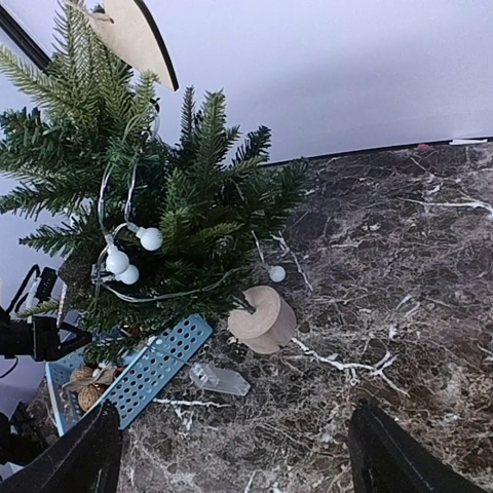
**If this shot were displayed mirrored, like a selfie preview, is the tree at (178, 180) on the right or left of the ball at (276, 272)?**
right

**Which side edge of the image is the ball not nearer to than the tree, right or left?**
left

**Compared with the ball, does the tree need the focus ring turned more toward infinity?**
no

**Trimming the image from the bottom edge upward, which of the ball or the tree stays visible longer?**
the tree

**Which wording, closer to or farther from, turns 'the ball is ___ the lens than the tree' into a correct statement?**
farther from

